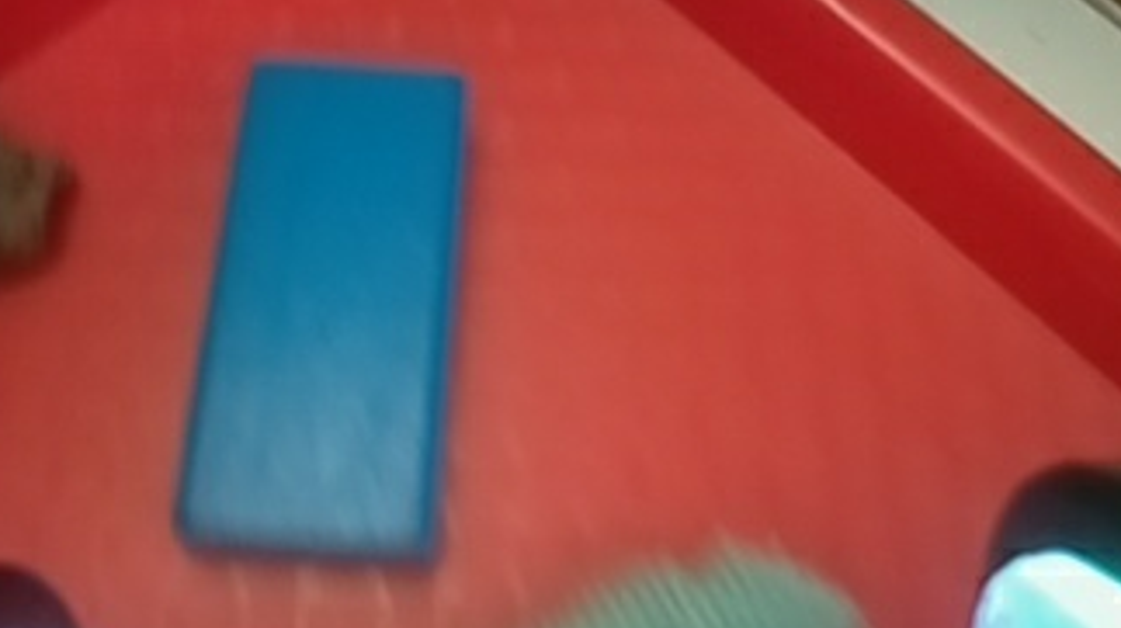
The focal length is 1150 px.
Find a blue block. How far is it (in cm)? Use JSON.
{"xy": [317, 421], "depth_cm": 13.8}
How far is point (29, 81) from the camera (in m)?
0.162
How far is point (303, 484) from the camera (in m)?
0.135
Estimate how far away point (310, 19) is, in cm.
17.0
